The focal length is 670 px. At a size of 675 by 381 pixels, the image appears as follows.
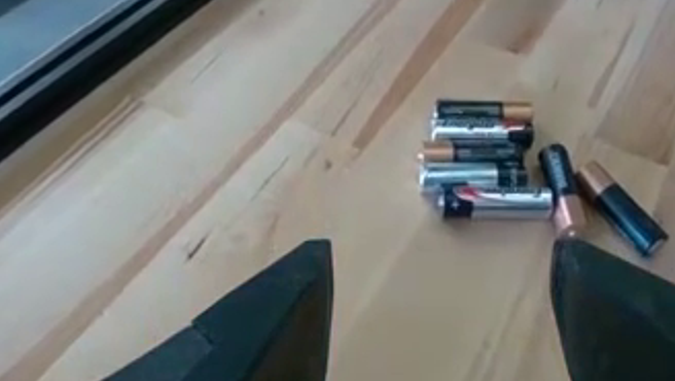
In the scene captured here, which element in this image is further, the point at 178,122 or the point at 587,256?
the point at 178,122

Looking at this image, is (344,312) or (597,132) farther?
(597,132)

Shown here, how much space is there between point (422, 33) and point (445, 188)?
0.416 ft

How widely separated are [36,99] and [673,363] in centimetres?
32.1

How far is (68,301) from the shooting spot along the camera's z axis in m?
0.272

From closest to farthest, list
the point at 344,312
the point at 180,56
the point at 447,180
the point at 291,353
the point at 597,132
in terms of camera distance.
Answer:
the point at 291,353, the point at 344,312, the point at 447,180, the point at 597,132, the point at 180,56

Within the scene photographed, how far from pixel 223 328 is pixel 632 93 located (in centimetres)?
33.4

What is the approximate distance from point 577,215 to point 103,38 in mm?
255

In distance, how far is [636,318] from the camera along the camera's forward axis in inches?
2.98

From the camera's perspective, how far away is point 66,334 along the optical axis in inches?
10.34

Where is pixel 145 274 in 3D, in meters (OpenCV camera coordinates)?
(-0.078, 0.034, 0.280)

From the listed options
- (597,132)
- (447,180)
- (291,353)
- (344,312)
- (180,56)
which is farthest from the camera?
(180,56)

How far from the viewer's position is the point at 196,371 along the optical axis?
0.065m

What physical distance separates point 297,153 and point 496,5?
0.568ft

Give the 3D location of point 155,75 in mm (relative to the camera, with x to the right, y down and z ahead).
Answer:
(-96, -61, 359)

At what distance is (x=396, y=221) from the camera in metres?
0.297

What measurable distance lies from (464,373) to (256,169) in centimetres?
13.4

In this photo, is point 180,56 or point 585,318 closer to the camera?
point 585,318

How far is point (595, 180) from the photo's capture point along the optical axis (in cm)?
29.7

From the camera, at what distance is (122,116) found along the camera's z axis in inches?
13.35

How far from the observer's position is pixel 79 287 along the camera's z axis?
276 millimetres

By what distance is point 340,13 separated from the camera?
0.397 metres

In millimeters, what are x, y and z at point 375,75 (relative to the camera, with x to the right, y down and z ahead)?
(21, -63, 361)
